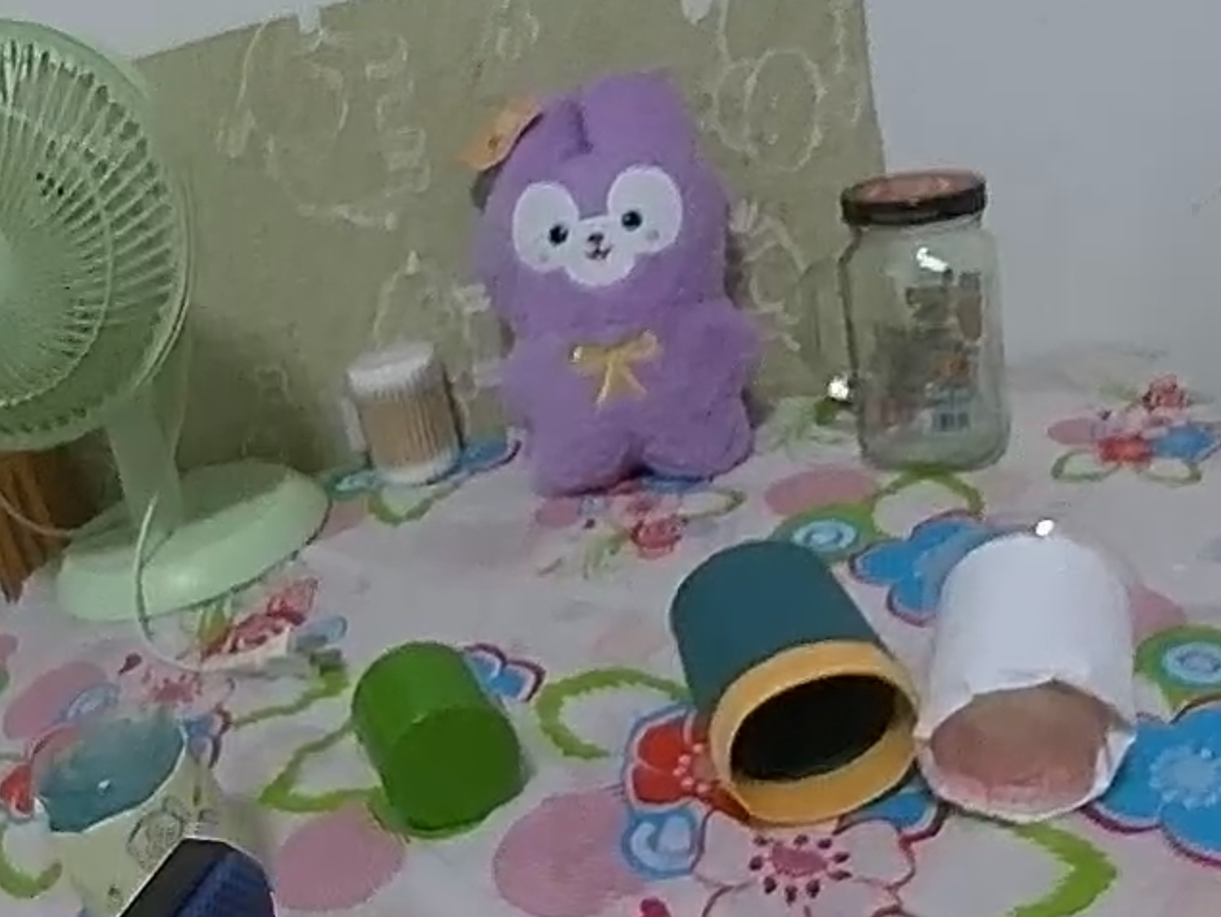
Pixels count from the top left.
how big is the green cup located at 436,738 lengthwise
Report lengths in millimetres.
69 mm.
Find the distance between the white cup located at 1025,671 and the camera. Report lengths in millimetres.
324 mm.
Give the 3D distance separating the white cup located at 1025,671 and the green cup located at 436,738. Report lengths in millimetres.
189 mm.
